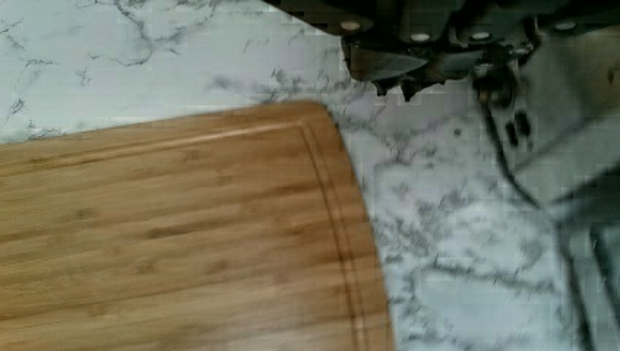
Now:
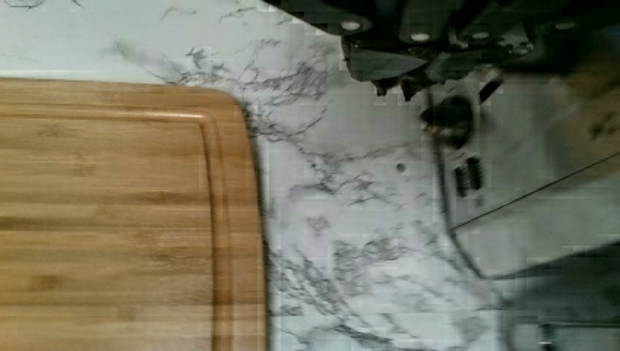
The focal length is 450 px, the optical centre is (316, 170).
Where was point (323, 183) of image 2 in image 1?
[398, 157]
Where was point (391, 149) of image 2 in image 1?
[446, 119]
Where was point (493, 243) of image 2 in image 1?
[546, 179]
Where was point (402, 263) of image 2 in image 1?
[473, 209]
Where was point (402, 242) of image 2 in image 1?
[469, 192]
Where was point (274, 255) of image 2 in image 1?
[372, 220]
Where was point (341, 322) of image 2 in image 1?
[433, 261]
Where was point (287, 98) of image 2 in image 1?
[355, 95]
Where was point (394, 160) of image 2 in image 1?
[450, 127]
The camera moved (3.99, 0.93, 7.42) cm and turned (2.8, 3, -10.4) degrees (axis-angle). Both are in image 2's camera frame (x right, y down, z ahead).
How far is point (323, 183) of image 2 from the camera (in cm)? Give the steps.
In image 1: (398, 157)
Lens distortion: small
With the camera's turn undone = (398, 157) rotated by (-2.8, -3, 10.4) degrees = (373, 192)
Disparity in x = 373 − 323 = 50 px
Pixels from centre = 373 − 316 = 57 px
Depth = (focal length × move right − pixels from centre × move ahead) ÷ disparity = (450 × 3.99 − 57 × 7.42) ÷ 50 = (1795.5 − 422.94) ÷ 50 = 1372.56 ÷ 50 = 27.5 cm
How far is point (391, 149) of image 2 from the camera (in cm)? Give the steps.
In image 1: (446, 119)
Lens distortion: small
With the camera's turn undone = (446, 119) rotated by (-2.8, -3, 10.4) degrees = (426, 163)
Disparity in x = 426 − 391 = 35 px
Pixels from centre = 426 − 316 = 110 px
Depth = (focal length × move right − pixels from centre × move ahead) ÷ disparity = (450 × 3.99 − 110 × 7.42) ÷ 35 = (1795.5 − 816.2) ÷ 35 = 979.3 ÷ 35 = 28.0 cm
